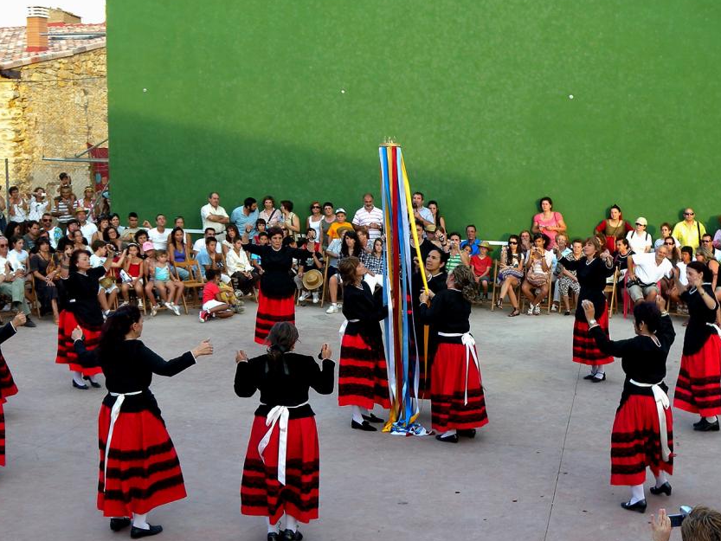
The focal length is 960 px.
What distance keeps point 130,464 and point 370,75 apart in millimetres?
2855

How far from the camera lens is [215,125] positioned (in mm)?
5500

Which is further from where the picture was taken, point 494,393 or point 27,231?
point 494,393

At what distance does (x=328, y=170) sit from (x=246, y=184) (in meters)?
0.60

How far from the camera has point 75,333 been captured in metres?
4.07

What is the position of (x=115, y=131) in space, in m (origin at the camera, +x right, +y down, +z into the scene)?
(-1.30, -0.74, 5.12)

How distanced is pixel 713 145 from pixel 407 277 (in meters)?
1.99

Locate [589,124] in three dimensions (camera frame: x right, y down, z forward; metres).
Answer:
(1.37, -0.87, 5.83)

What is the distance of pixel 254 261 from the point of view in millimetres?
6726

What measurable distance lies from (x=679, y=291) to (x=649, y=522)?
94.8 inches

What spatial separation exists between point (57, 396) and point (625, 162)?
13.0 feet

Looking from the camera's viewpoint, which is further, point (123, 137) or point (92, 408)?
point (92, 408)

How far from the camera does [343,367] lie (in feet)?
19.6

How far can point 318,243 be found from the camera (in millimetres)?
6572

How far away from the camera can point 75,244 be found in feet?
19.5

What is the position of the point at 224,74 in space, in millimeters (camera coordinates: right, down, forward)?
(-769, -1110, 5466)

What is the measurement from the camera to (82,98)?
496 centimetres

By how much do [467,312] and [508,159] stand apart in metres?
1.00

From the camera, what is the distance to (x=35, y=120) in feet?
14.9

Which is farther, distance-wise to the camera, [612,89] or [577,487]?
[612,89]

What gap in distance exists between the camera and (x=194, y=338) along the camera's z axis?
590cm
